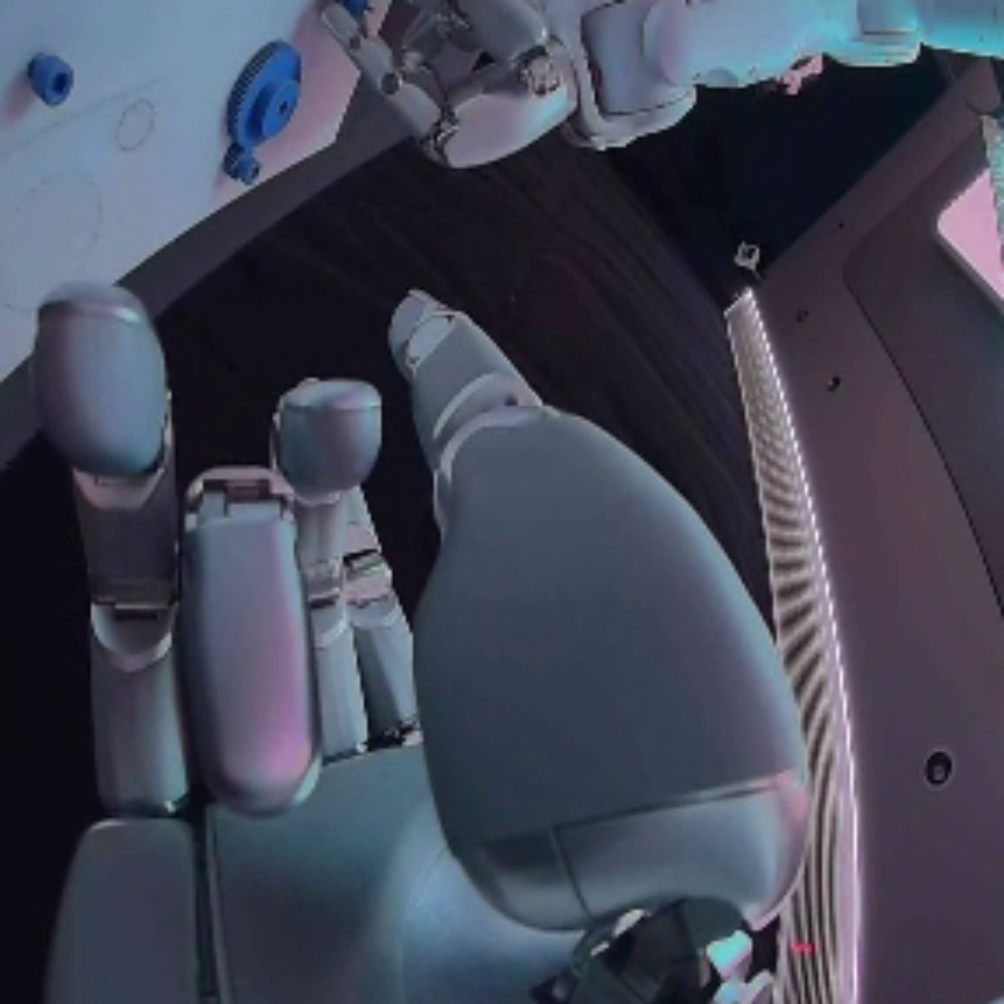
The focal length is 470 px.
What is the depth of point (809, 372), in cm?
211.8
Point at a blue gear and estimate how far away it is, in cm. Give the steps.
Pixel: (264, 103)
Opposite edges: (228, 170), (291, 45)
Span in pixels = sqrt((291 - 228)^2 + (170 - 45)^2) = 140 px
Real span ≈ 7.7 cm
Distance = focal length * real span / span in pixels = 470 * 7.7 / 140 = 25.9 cm
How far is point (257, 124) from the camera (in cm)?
25.4
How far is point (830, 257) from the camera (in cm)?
218.7
